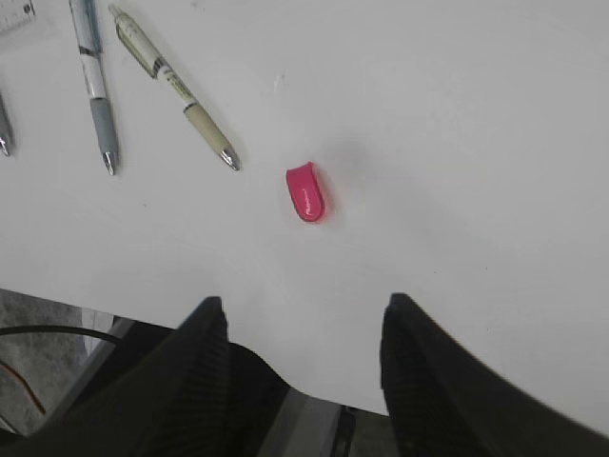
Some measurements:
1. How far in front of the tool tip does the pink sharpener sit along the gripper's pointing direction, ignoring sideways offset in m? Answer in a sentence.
The gripper's remaining advance to be level with the pink sharpener is 0.165 meters.
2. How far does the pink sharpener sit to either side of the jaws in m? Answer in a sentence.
The off-center distance of the pink sharpener from the gripper centerline is 0.006 meters to the right.
